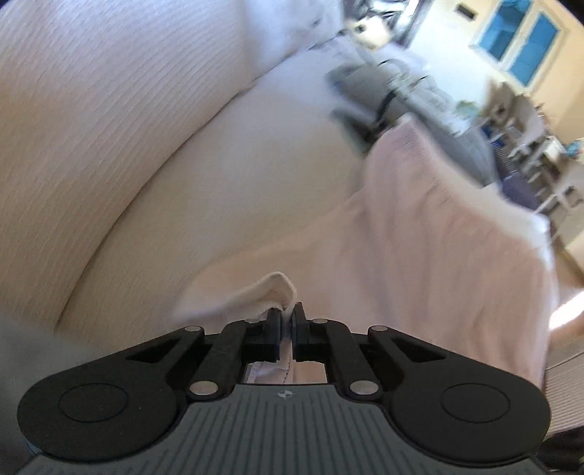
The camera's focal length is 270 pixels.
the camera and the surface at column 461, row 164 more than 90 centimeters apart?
no
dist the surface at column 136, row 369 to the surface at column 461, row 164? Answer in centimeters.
53.3 centimeters
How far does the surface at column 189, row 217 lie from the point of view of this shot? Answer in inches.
8.6 inches
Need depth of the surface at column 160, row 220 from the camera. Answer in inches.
8.2 inches
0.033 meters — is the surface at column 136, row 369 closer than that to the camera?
no
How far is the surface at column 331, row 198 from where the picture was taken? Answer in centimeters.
27.6 centimeters
